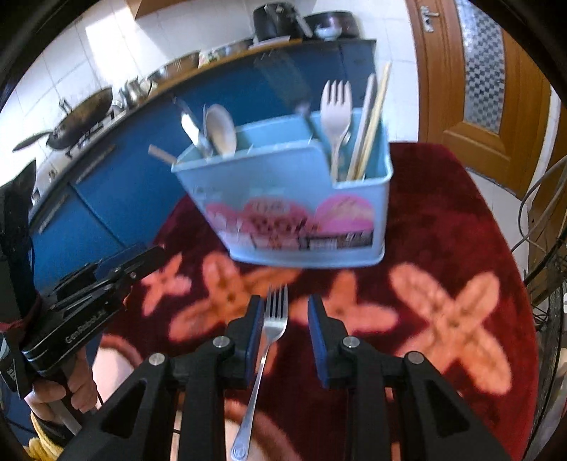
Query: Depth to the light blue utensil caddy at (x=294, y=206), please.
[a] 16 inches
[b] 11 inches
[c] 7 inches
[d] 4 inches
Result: [c]
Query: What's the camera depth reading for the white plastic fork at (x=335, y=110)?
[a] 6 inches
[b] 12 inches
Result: [a]
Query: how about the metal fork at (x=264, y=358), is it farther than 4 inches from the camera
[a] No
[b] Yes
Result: [b]
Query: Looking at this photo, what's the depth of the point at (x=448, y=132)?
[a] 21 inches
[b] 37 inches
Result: [b]
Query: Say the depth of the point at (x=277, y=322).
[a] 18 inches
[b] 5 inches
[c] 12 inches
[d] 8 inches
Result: [d]
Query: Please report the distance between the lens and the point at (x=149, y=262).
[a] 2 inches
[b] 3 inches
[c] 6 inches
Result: [c]
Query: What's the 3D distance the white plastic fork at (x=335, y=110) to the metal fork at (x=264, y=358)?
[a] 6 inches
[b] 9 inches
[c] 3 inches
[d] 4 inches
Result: [b]
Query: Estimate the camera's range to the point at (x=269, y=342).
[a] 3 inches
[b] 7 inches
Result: [b]
